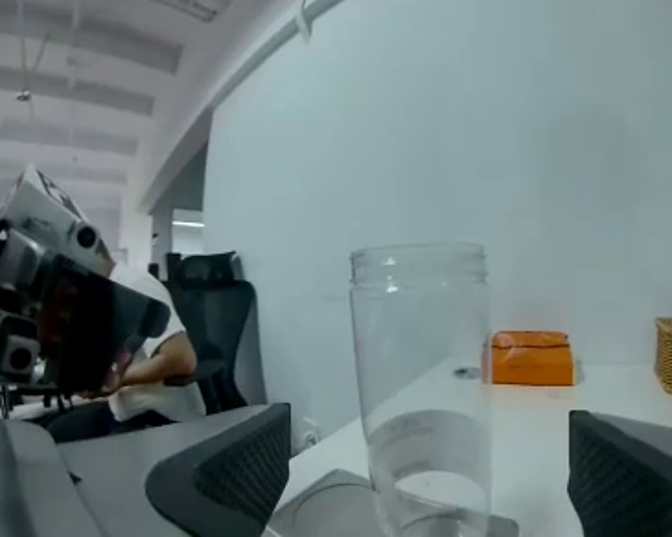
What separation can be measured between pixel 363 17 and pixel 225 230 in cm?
116.2

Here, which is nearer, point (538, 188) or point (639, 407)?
point (639, 407)

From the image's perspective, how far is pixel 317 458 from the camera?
287mm

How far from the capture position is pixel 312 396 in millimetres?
988

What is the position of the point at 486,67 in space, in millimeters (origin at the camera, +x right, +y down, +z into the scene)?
(326, -493, 508)

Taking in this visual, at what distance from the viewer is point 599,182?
1.159ft

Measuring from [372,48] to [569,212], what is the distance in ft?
2.633

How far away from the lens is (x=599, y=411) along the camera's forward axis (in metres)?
0.236

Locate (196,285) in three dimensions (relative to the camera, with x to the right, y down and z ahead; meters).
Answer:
(-0.700, 0.085, 1.412)

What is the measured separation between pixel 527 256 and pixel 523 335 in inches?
6.47

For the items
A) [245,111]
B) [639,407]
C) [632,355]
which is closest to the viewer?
[639,407]

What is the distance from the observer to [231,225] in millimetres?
1449

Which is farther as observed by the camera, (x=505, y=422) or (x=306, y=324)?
(x=306, y=324)

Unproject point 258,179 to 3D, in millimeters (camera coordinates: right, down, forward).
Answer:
(-352, -388, 1247)

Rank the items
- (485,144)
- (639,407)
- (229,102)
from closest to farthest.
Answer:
(639,407) < (485,144) < (229,102)

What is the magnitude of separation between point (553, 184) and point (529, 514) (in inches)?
21.40

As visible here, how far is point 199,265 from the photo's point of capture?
4.597 feet

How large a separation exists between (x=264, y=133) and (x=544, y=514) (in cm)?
145.4

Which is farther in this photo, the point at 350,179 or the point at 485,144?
the point at 350,179

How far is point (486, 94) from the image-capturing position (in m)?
0.513

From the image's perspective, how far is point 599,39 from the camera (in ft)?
1.031

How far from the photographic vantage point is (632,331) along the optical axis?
0.309 m

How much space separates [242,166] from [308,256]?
725mm
